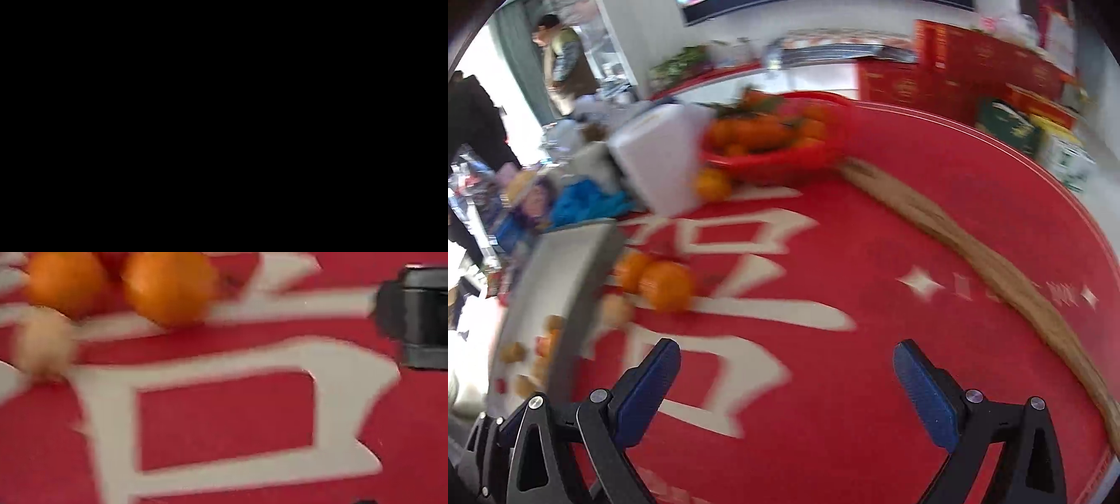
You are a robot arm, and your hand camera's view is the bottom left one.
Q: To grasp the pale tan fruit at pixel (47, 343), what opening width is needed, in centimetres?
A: 2.6 cm
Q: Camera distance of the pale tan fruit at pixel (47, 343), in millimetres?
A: 184 mm
